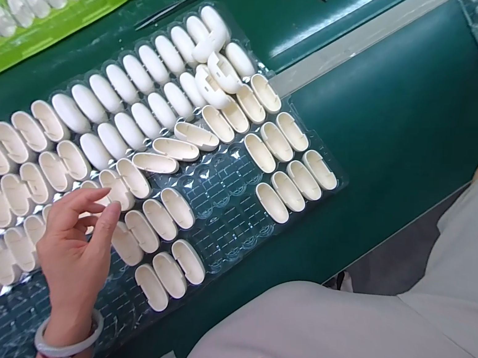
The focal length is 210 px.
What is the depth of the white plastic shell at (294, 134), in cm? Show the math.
Opposite edges: (280, 112), (305, 150)
Actual size ≈ 7.4 cm
Size in pixels = √((305 - 280)² + (150 - 112)²) = 45 px
Depth = focal length · actual size / size in pixels = 210 · 7.4 / 45 = 34.5 cm
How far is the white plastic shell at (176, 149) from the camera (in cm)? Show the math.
Opposite edges: (152, 142), (199, 156)
Actual size ≈ 7.6 cm
Size in pixels = √((199 - 152)² + (156 - 142)²) = 49 px
Depth = focal length · actual size / size in pixels = 210 · 7.6 / 49 = 32.6 cm
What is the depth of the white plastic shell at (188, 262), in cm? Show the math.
Opposite edges: (176, 240), (201, 282)
Actual size ≈ 7.5 cm
Size in pixels = √((201 - 176)² + (282 - 240)²) = 49 px
Depth = focal length · actual size / size in pixels = 210 · 7.5 / 49 = 32.1 cm
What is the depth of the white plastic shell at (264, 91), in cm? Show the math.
Opposite edges: (253, 75), (278, 112)
Actual size ≈ 7.4 cm
Size in pixels = √((278 - 253)² + (112 - 75)²) = 45 px
Depth = focal length · actual size / size in pixels = 210 · 7.4 / 45 = 34.5 cm
